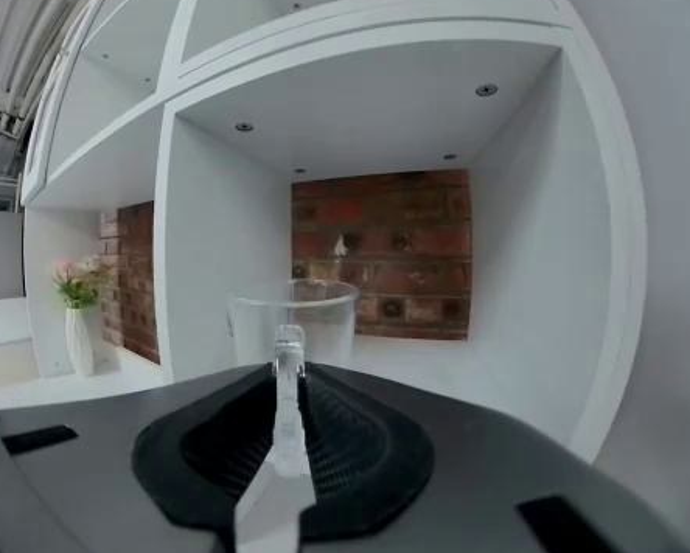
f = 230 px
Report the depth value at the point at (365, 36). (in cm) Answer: 9.1 centimeters
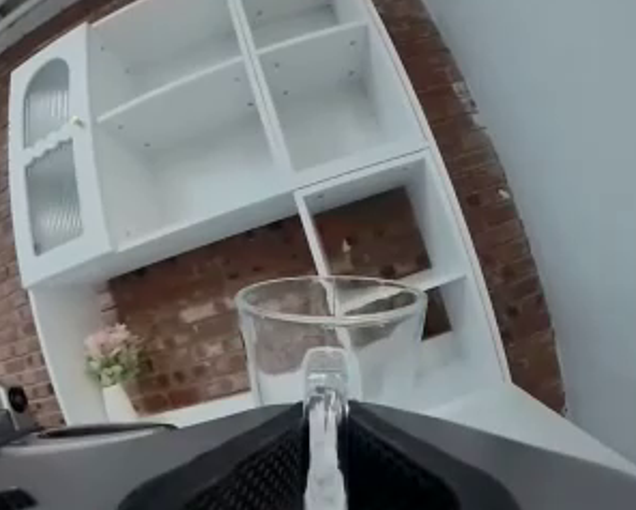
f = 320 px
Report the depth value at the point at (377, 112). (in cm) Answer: 82.1 centimeters
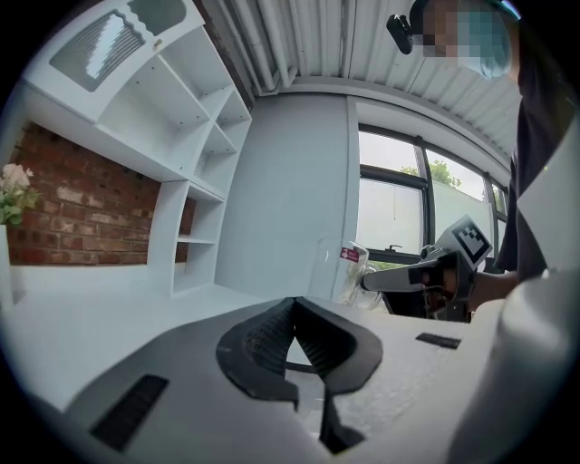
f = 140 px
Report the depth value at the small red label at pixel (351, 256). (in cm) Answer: 16.3 centimeters
